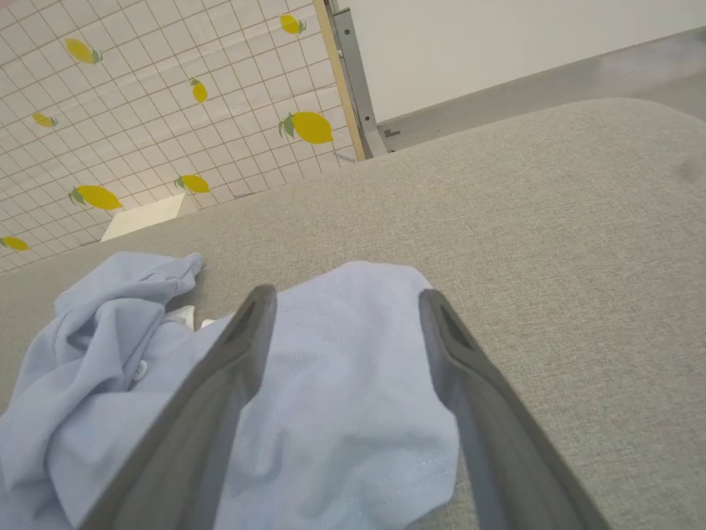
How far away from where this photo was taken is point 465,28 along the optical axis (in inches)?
35.50

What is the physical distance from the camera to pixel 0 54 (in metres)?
0.66

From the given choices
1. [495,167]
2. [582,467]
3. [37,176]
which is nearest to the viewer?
[582,467]

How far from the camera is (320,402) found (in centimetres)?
17.2

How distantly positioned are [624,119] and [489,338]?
11.21 inches

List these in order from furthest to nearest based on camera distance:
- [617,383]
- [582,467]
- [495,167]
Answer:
[495,167] > [617,383] > [582,467]

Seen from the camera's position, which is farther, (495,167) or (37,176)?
(37,176)

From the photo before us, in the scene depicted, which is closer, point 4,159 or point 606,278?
point 606,278

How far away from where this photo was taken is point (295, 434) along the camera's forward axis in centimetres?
16.4

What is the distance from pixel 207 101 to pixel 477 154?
0.66 m

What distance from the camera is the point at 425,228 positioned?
29.0 centimetres

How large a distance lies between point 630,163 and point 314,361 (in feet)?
0.98

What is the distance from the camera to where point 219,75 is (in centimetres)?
74.3

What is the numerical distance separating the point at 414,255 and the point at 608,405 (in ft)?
0.47

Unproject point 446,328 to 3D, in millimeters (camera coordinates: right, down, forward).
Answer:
(24, 16, 92)

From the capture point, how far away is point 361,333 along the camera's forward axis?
0.20 meters

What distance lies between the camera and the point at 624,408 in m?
0.18

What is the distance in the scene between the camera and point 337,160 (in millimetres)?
907

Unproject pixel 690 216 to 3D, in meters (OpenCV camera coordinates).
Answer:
(0.230, -0.033, 0.250)

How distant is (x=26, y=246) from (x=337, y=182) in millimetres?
1122

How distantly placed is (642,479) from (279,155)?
2.860 feet

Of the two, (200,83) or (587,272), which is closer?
(587,272)

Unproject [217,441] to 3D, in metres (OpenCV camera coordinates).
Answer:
(-0.026, 0.034, 0.068)
